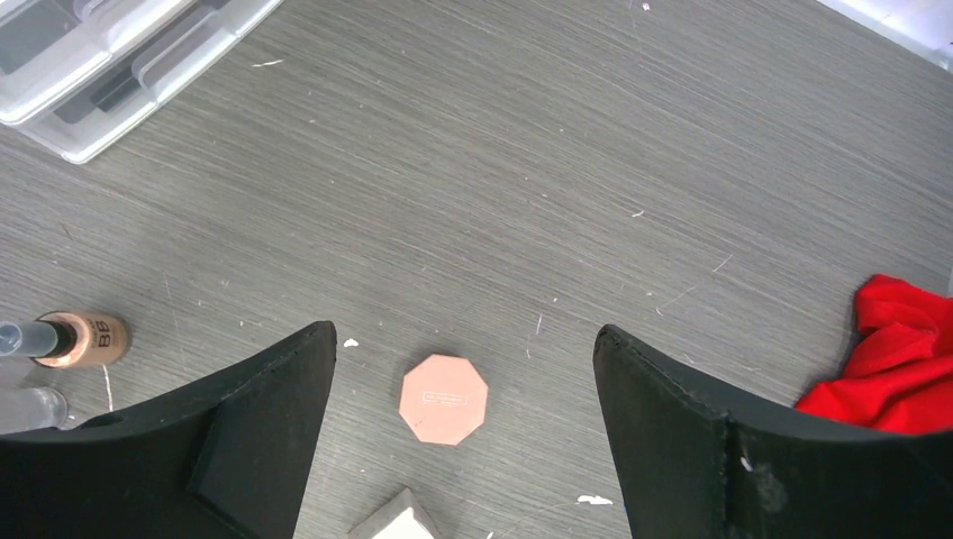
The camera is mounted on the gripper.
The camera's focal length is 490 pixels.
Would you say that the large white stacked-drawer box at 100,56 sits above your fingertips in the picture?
Yes
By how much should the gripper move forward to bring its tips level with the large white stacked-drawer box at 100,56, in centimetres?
Around 22.5 centimetres
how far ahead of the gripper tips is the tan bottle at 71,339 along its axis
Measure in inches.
Around 3.1 inches
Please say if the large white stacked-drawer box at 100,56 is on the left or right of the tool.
Left
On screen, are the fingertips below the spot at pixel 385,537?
No
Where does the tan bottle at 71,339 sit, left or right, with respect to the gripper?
Left
